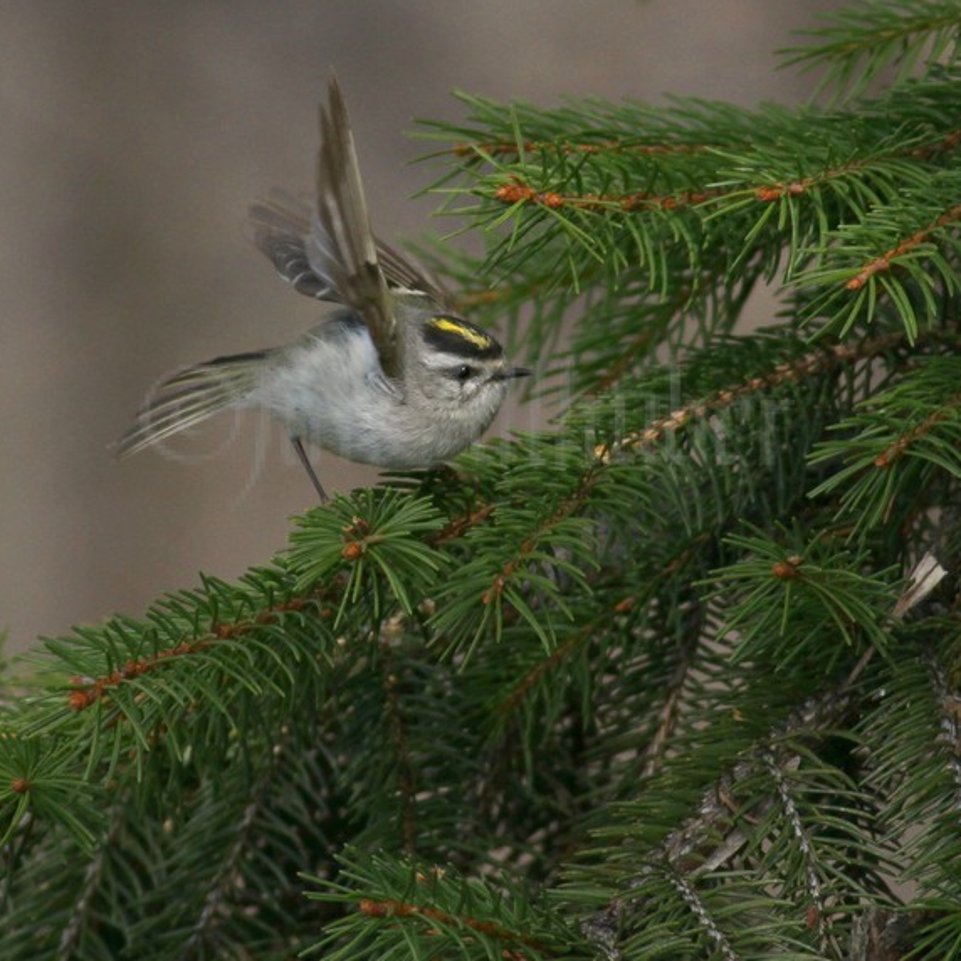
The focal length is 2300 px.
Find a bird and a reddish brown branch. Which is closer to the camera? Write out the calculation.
Bird: at (358, 351), depth ≈ 49.9 cm
Reddish brown branch: at (748, 388), depth ≈ 43.9 cm
Depths: 43.9 < 49.9
Closer: reddish brown branch
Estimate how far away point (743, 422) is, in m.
0.436
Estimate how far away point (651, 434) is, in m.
0.437
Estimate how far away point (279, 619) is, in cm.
40.6
